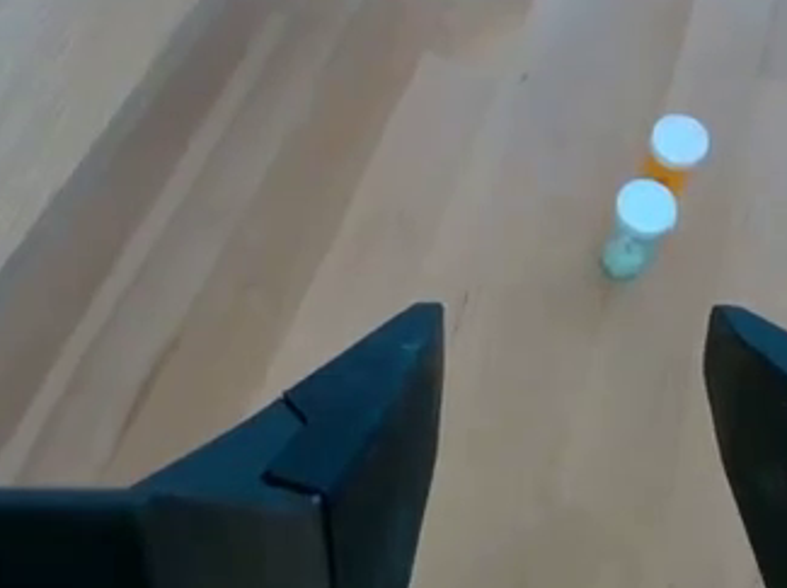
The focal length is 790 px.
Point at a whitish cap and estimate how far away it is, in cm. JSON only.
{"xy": [647, 202], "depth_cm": 35.2}
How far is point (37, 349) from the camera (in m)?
0.367
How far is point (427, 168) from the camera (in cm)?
42.2
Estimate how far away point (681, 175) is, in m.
0.368
